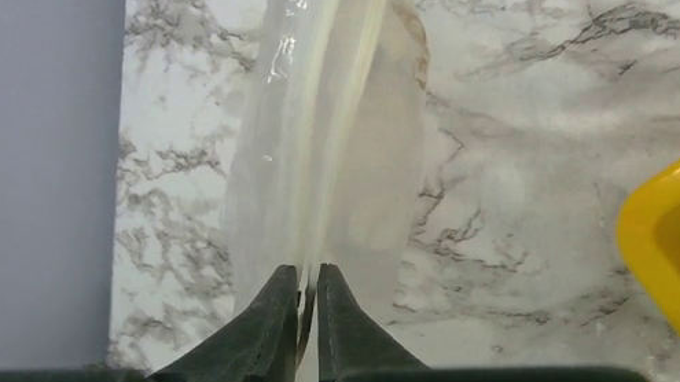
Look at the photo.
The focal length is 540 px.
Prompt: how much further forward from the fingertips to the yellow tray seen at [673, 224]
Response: 2 centimeters

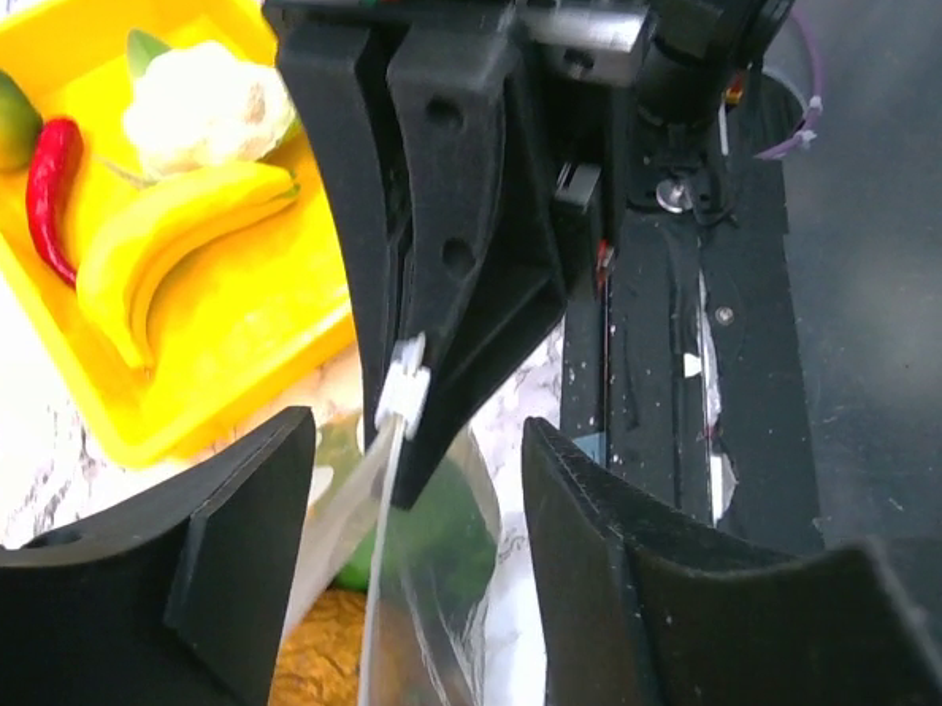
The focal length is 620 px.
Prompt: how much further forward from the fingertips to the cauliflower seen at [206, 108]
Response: 29 centimeters

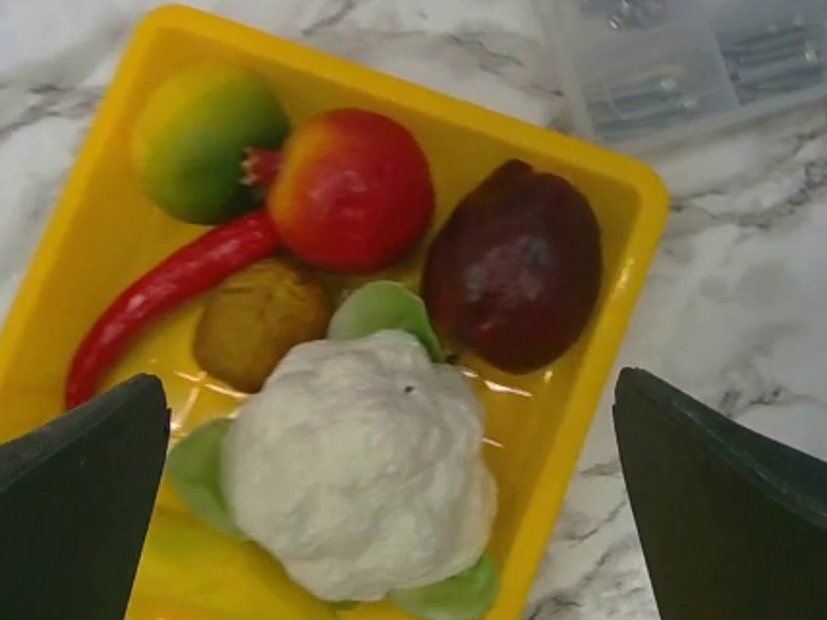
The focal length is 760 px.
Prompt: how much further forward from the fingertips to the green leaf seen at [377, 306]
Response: 12 centimeters

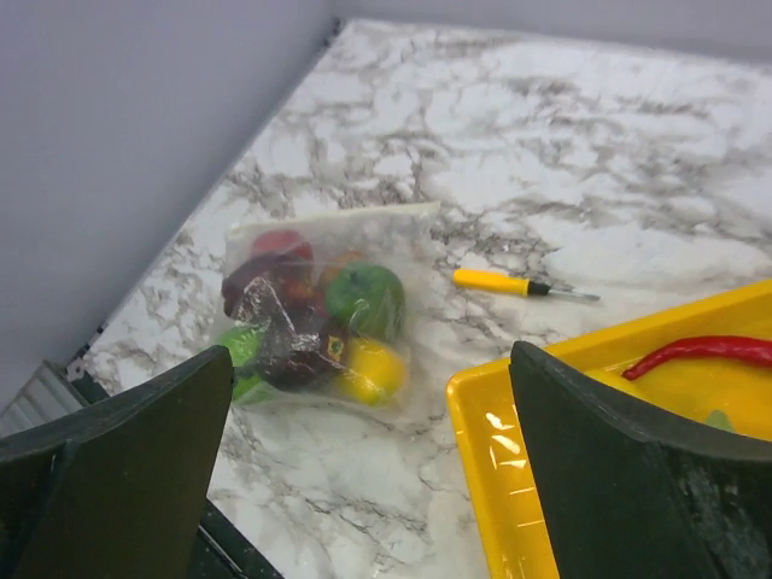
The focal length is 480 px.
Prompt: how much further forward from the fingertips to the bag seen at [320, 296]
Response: 20 centimeters

